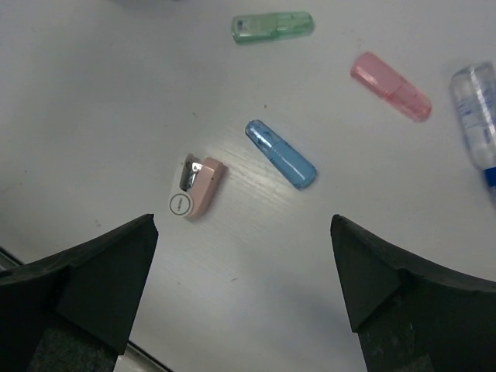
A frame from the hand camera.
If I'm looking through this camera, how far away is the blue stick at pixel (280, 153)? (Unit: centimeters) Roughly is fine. 29 centimeters.
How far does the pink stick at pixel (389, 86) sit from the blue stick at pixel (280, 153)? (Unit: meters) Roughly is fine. 0.12 meters.
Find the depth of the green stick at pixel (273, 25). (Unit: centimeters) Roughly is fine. 32 centimeters.
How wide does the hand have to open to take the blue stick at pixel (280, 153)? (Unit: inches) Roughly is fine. 1 inch.
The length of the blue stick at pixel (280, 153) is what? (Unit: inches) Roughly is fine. 3 inches.
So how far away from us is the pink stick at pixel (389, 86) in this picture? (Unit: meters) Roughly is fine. 0.29 meters.
